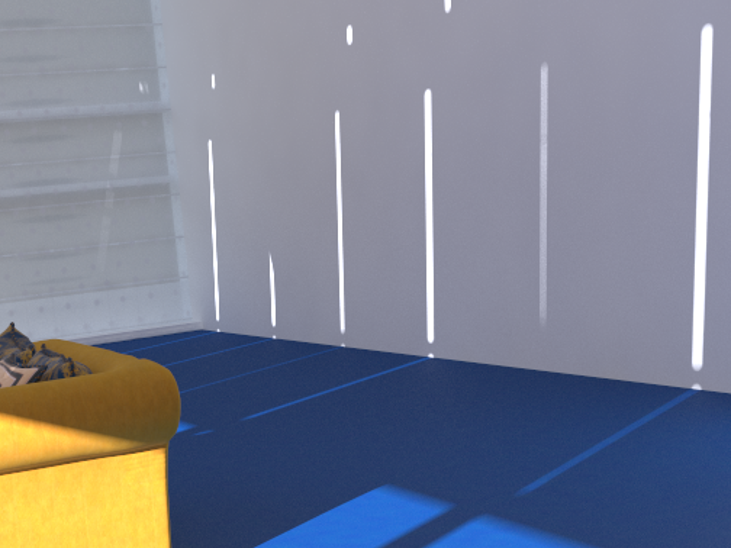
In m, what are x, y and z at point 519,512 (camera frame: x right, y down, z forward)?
(0.64, 0.99, 5.40)

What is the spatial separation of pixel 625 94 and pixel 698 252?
113 cm

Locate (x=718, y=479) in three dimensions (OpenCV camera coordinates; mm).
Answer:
(1517, 887, 5696)

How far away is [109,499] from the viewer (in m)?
4.56

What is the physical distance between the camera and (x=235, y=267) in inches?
548

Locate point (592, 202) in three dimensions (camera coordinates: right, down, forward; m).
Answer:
(1.49, -0.47, 8.64)

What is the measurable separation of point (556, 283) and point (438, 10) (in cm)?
239

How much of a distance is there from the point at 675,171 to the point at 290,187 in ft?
17.3

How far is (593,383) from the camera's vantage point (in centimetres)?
855

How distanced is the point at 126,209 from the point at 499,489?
383 inches

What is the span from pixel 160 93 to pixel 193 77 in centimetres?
81

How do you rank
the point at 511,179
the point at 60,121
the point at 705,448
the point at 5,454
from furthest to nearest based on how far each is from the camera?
1. the point at 60,121
2. the point at 511,179
3. the point at 705,448
4. the point at 5,454

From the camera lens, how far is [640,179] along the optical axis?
822 centimetres

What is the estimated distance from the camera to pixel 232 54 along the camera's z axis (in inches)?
526

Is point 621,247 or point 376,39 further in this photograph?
point 376,39

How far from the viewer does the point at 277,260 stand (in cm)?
1298

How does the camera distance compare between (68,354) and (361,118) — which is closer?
(68,354)

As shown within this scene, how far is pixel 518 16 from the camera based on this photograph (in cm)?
910

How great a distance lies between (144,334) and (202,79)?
9.76 feet

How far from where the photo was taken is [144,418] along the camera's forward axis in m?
4.46

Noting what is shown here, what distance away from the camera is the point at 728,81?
750cm

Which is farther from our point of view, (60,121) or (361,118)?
(60,121)

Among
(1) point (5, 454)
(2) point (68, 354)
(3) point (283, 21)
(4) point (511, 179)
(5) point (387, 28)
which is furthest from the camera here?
(3) point (283, 21)
